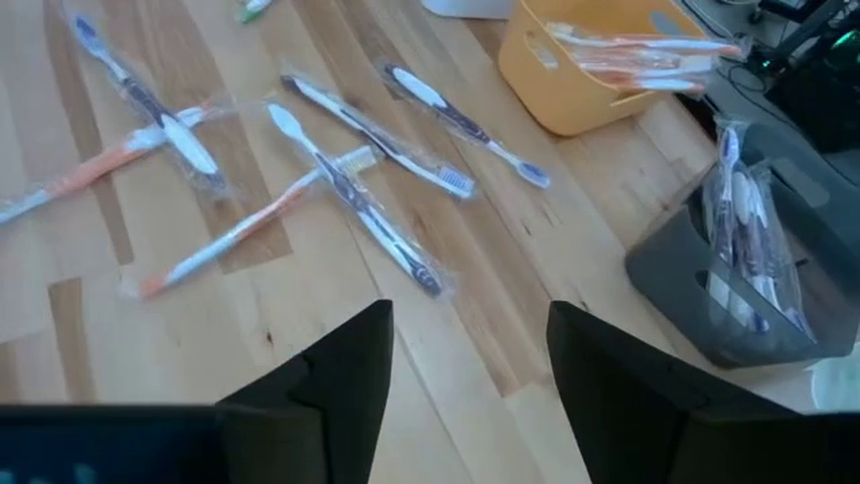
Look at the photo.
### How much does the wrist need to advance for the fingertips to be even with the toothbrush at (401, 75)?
33.0 cm

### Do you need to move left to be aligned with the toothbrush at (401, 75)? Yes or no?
yes

